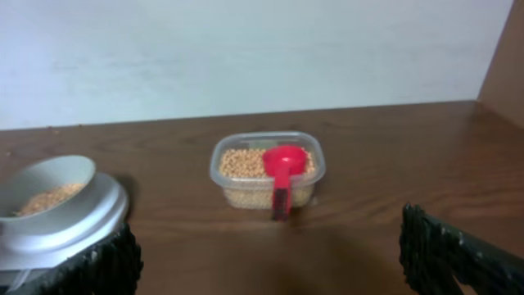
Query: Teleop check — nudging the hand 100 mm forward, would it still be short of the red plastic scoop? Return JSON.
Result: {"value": true}
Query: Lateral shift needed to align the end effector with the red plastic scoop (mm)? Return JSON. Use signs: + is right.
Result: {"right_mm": 36}
